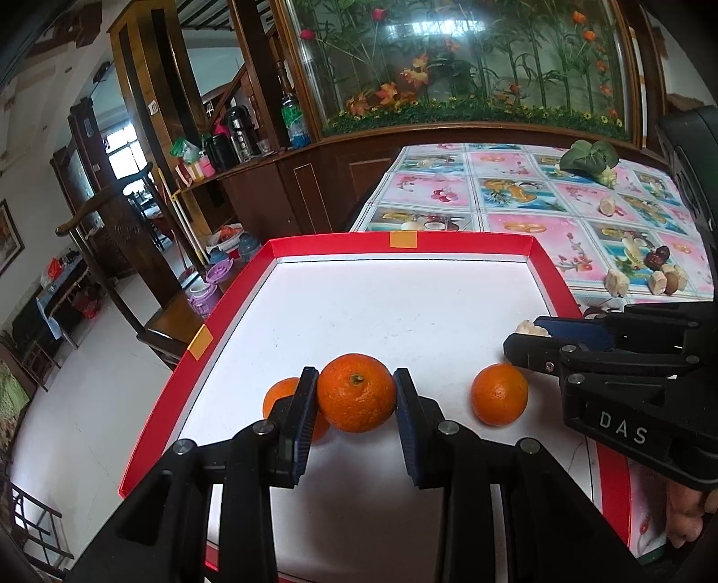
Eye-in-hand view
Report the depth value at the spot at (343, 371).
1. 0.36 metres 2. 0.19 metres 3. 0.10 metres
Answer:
3. 0.10 metres
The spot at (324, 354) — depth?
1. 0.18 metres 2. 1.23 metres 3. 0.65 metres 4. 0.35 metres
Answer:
1. 0.18 metres
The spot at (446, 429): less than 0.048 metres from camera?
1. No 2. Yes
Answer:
1. No
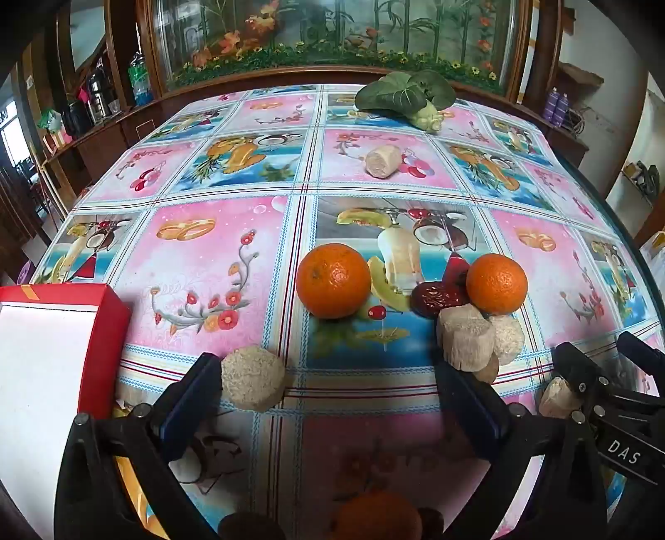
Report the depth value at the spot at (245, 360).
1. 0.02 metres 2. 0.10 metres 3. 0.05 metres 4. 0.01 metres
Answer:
2. 0.10 metres
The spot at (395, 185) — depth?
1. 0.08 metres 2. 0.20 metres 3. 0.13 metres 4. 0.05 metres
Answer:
2. 0.20 metres
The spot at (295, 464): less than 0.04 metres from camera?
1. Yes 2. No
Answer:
2. No
